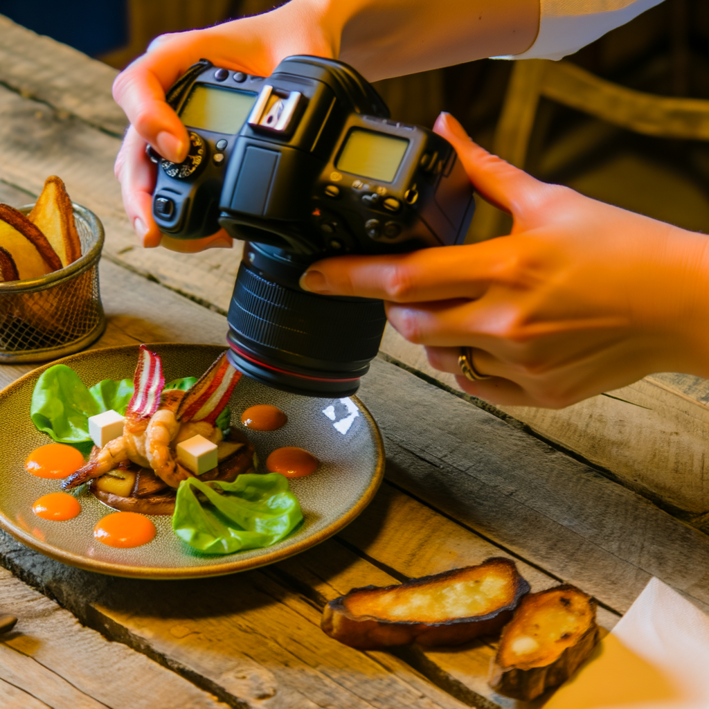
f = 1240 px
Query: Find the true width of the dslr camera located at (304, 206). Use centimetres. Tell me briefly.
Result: Close to 14.8 centimetres.
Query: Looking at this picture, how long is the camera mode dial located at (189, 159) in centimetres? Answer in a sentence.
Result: It's 2.4 centimetres long.
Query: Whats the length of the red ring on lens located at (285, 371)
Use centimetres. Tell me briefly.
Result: About 7.1 centimetres.
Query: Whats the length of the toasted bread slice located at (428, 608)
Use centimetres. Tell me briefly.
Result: 10.7 centimetres or so.
